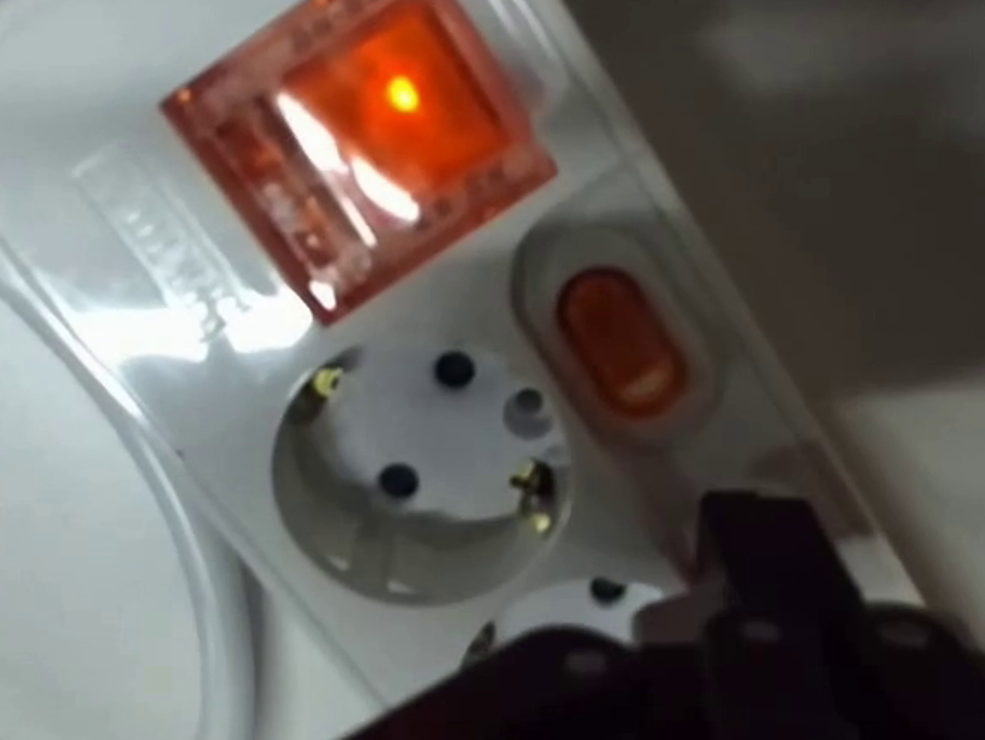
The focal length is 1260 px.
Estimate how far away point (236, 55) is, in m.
0.144
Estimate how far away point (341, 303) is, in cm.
15.7
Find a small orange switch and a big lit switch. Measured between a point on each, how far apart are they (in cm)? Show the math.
Small orange switch: at (623, 343), depth ≈ 16.1 cm
Big lit switch: at (420, 124), depth ≈ 14.8 cm
Difference across the image ≈ 3.5 cm
Depth difference = 16.1 − 14.8 = 1.3 cm
Straight-line distance = √(difference across the image² + depth difference²) = √(3.5² + 1.3²) = 3.7 cm
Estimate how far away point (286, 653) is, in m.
0.216
